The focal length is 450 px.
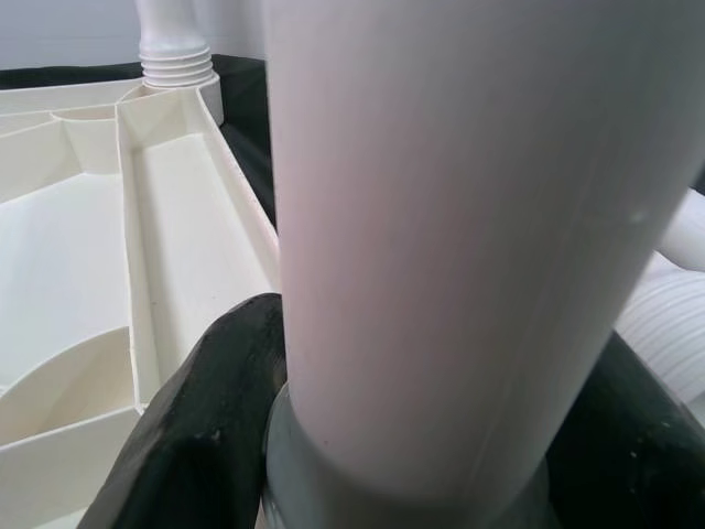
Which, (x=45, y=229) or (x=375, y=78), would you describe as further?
(x=45, y=229)

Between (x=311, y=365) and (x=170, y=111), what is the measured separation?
0.912 feet

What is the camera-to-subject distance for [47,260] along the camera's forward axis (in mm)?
204

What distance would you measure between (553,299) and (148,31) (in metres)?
0.310

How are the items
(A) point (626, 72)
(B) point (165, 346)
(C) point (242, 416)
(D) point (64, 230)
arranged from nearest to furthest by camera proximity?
(A) point (626, 72)
(C) point (242, 416)
(B) point (165, 346)
(D) point (64, 230)

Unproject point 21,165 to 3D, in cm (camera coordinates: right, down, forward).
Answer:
(-18.8, -5.3, 25.2)

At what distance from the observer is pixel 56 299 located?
182 millimetres

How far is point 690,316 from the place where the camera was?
0.127 meters

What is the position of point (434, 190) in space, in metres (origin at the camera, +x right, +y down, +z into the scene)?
(0.008, -0.007, 0.043)

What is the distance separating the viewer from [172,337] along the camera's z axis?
0.159m

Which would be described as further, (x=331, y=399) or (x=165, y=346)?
(x=165, y=346)

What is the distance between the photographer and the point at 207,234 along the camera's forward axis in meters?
0.211

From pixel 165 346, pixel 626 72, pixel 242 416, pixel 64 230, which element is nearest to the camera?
pixel 626 72

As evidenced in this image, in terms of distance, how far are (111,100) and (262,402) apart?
29.0 centimetres

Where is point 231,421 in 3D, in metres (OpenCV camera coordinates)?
(-0.015, 0.020, 0.055)

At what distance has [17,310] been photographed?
0.177 meters

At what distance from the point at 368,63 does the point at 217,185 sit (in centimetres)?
22.1

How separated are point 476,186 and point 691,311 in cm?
12.5

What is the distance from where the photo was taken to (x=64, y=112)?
26.6 cm

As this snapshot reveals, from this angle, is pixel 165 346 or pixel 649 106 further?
pixel 165 346

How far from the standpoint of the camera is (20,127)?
0.256 metres

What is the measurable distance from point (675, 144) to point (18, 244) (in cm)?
26.0

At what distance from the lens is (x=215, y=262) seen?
0.193 metres
